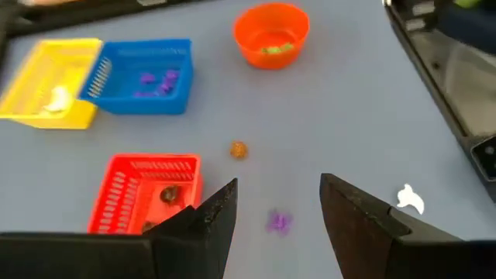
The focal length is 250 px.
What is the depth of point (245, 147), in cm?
34.1
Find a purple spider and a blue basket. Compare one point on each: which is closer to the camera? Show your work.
Purple spider: pixel (280, 222), depth ~ 29.8 cm
Blue basket: pixel (129, 59), depth ~ 42.1 cm
Comparison: 29.8 < 42.1
Answer: purple spider
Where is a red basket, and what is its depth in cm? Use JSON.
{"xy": [129, 205], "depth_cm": 32.1}
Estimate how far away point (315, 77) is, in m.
0.390
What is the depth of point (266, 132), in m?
0.357
